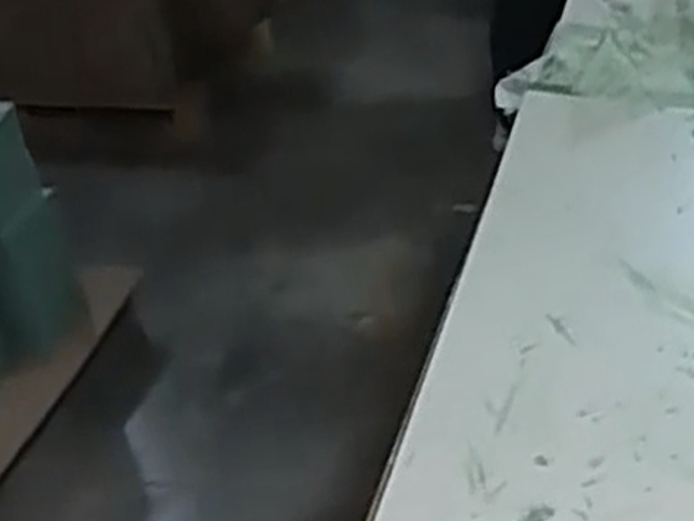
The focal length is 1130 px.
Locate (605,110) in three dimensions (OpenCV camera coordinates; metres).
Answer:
(0.207, -0.119, 0.902)

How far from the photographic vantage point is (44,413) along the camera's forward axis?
6.157 feet

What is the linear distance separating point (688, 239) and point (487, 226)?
13.6 centimetres

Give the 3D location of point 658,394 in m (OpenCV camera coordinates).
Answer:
(0.176, 0.076, 0.639)

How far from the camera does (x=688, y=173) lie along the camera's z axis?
821mm

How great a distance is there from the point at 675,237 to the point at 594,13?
39.1cm

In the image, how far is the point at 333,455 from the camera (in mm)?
1829

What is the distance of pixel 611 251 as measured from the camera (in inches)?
29.70

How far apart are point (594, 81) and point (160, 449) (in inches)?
45.63

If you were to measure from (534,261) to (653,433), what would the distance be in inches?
6.32

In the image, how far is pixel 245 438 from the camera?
188.9 cm

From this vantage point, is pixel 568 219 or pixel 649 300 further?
pixel 568 219

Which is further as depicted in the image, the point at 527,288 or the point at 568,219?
the point at 568,219

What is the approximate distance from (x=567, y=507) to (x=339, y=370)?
1.425 m

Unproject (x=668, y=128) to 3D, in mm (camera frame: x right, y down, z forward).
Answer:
(251, -103, 878)

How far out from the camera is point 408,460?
0.605 meters

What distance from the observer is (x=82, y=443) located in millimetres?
1854

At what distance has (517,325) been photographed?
0.687 metres

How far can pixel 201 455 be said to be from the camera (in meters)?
1.850

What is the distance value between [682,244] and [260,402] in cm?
127.3
